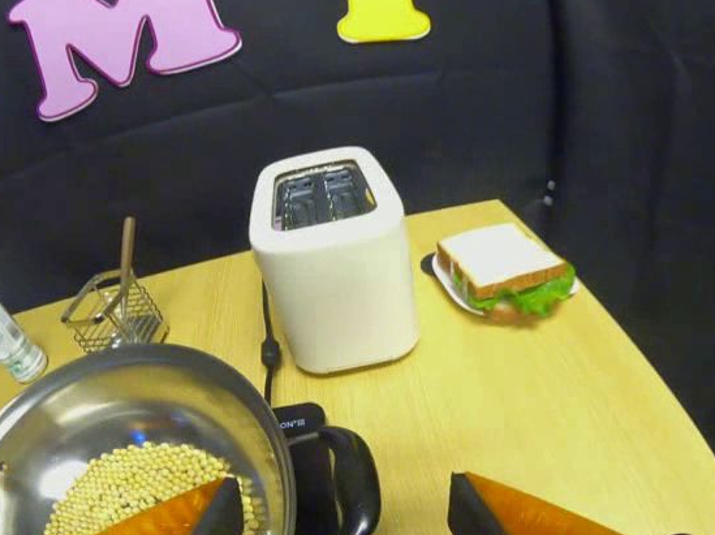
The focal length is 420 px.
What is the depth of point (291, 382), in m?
0.394
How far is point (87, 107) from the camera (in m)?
0.528
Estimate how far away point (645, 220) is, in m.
0.603
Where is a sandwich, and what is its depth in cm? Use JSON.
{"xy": [504, 267], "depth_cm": 37.4}
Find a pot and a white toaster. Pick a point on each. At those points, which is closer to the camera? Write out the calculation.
Pot: at (117, 418), depth ≈ 26.6 cm
White toaster: at (331, 262), depth ≈ 29.8 cm
Comparison: 26.6 < 29.8
Closer to the camera: pot
